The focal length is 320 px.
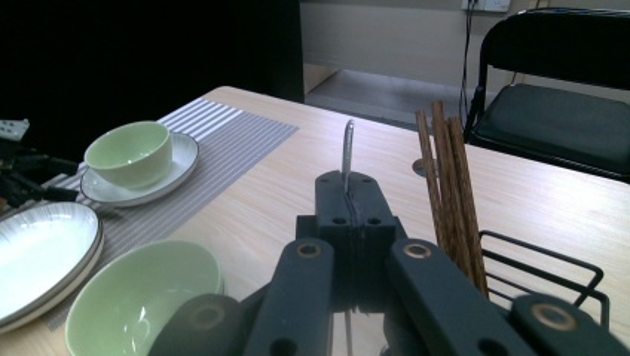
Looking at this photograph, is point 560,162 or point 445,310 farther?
point 560,162

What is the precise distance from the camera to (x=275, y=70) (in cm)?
169.9

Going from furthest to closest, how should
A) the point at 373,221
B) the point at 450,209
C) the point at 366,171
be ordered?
the point at 366,171
the point at 450,209
the point at 373,221

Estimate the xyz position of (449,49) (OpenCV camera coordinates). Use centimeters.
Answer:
(62.0, -58.5, 147.3)

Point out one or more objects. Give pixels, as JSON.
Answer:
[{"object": "thin metal utensil", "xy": [349, 157]}]

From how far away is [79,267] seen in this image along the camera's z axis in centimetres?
35.4

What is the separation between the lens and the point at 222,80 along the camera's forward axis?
1939mm

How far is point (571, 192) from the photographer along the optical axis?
1.379 ft

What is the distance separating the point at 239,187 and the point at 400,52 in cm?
140.5

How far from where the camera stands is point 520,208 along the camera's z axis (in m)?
0.407

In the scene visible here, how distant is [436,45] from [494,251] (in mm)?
1379

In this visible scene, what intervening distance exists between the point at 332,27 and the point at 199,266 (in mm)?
1709

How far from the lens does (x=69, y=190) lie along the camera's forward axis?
48.9 cm

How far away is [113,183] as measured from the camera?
1.544 ft

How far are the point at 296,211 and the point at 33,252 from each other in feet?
1.141

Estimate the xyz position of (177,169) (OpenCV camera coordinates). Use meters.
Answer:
(-0.223, -0.012, 0.527)

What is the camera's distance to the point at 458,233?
0.671 feet

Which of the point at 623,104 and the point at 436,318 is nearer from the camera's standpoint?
the point at 436,318
